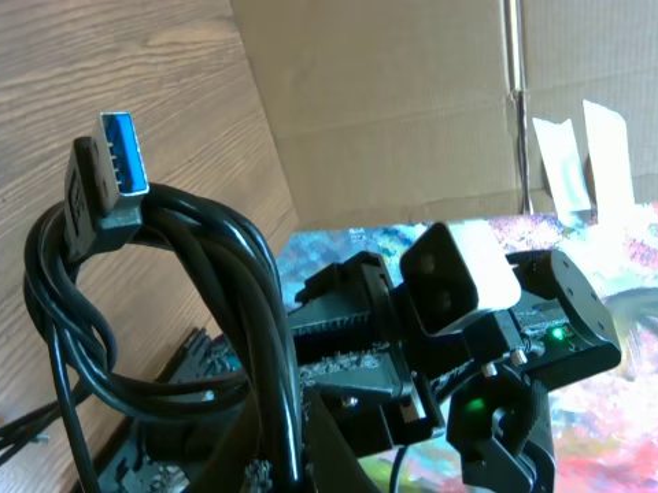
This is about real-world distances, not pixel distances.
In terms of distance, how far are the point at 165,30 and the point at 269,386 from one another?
651 millimetres

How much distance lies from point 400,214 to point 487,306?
720 millimetres

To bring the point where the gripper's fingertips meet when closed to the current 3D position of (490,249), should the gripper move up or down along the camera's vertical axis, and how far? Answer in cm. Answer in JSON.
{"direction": "up", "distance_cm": 3.2}

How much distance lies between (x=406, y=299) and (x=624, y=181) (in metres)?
0.699

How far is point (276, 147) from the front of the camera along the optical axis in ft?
2.896

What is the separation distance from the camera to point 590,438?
110.7cm

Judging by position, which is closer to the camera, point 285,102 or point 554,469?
point 554,469

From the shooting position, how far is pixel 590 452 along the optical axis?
113.1 centimetres

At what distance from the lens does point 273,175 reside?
0.869 metres

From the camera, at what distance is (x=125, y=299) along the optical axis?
1.675ft

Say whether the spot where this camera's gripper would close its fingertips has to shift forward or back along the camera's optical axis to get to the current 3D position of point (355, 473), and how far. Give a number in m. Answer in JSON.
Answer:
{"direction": "back", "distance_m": 0.035}

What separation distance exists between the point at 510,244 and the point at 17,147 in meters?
0.802

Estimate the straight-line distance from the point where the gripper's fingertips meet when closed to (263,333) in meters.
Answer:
0.025

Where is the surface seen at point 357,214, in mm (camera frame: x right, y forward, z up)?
(55, 920, 66)

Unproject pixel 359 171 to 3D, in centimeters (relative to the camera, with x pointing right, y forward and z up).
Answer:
(5.7, 86.6, 14.4)

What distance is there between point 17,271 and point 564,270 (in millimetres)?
442

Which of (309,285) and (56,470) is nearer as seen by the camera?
(309,285)

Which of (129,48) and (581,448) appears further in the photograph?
(581,448)

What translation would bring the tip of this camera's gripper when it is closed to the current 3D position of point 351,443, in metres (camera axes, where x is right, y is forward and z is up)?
(0.021, 0.141, -0.070)

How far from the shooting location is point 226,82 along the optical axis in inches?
28.84

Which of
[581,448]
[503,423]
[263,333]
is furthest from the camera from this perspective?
[581,448]

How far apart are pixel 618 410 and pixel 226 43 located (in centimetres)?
111.4

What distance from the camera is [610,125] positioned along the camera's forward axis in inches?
28.30

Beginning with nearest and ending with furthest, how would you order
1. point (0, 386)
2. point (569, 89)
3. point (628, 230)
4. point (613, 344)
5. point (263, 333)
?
point (263, 333) < point (613, 344) < point (0, 386) < point (569, 89) < point (628, 230)

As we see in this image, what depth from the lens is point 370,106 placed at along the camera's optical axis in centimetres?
79.5

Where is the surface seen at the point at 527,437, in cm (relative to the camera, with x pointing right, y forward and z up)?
(12.1, 28.3, -11.7)

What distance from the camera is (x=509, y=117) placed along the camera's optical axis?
0.748 metres
